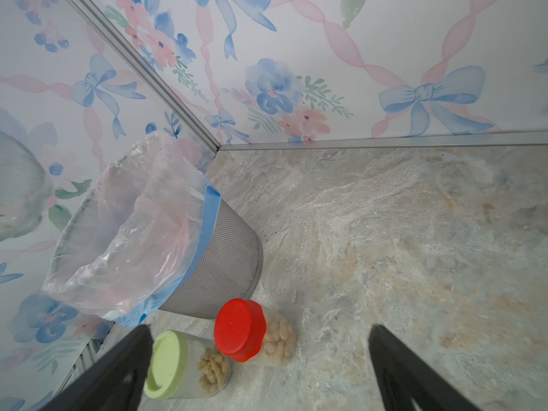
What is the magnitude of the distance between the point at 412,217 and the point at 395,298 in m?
0.125

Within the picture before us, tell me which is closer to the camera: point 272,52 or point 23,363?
point 272,52

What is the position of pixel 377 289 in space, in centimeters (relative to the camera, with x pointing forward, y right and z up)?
(35.5, 15.5, -11.9)

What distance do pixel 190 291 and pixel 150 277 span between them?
0.275 ft

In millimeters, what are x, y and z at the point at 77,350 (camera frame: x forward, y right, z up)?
(646, -575, -396)

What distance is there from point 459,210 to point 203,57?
2.016ft

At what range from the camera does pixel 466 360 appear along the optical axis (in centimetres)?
27.3

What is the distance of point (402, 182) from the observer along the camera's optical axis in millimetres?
420

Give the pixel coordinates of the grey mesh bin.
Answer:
(222, 256)

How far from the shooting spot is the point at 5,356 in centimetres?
53.6

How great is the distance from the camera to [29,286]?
557 millimetres

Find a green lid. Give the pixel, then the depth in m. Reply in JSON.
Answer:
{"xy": [166, 362], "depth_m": 0.324}

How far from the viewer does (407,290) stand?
33.6 cm

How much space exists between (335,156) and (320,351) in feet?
1.212

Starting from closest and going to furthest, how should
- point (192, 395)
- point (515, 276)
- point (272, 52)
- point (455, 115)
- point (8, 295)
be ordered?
1. point (515, 276)
2. point (192, 395)
3. point (455, 115)
4. point (272, 52)
5. point (8, 295)

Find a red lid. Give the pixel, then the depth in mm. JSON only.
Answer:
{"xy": [239, 329], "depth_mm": 295}

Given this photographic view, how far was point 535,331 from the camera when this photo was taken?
25.9 centimetres

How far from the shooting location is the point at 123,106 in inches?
26.91

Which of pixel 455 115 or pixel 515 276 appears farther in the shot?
pixel 455 115

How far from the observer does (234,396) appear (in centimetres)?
38.4
